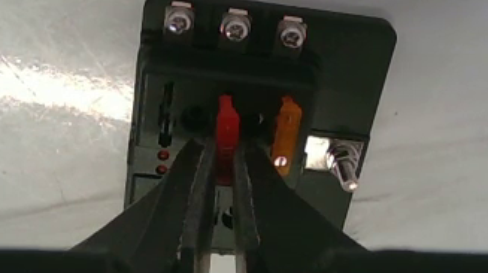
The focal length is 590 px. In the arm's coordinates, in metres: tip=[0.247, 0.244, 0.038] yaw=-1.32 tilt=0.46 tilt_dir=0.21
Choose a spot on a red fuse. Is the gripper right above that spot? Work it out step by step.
Red fuse: at (227, 118)
Going straight down, the gripper lands at: (211, 152)
Offset right in the picture ~ 0.004 m
Offset up in the picture ~ 0.008 m
Picture right, in the arm's axes = (cos(yaw), sin(yaw)) = (cos(-1.32), sin(-1.32)) = (0.248, -0.969)
Picture up, in the arm's axes = (-sin(yaw), cos(yaw)) = (0.969, 0.248)
Move = offset right * picture right + offset up * picture up = 0.004 * (0.248, -0.969) + 0.008 * (0.969, 0.248) = (0.009, -0.002) m
Goal = tip + move = (0.247, 0.244) + (0.009, -0.002) = (0.256, 0.242) m
Length of the move = sqrt(0.009**2 + (-0.002)**2) = 0.009 m
Lined up (within 0.02 m)? 0.009 < 0.02, so yes
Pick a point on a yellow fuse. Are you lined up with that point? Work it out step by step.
Yellow fuse: at (291, 114)
Going straight down, the gripper lands at: (211, 152)
Offset right in the picture ~ 0.021 m
Offset up in the picture ~ 0.004 m
Picture right, in the arm's axes = (cos(yaw), sin(yaw)) = (cos(-1.32), sin(-1.32)) = (0.248, -0.969)
Picture up, in the arm's axes = (-sin(yaw), cos(yaw)) = (0.969, 0.248)
Move = offset right * picture right + offset up * picture up = 0.021 * (0.248, -0.969) + 0.004 * (0.969, 0.248) = (0.009, -0.019) m
Goal = tip + move = (0.247, 0.244) + (0.009, -0.019) = (0.256, 0.225) m
Length of the move = sqrt(0.009**2 + (-0.019)**2) = 0.021 m
Lined up (within 0.02 m)? 0.021 >= 0.02, so no
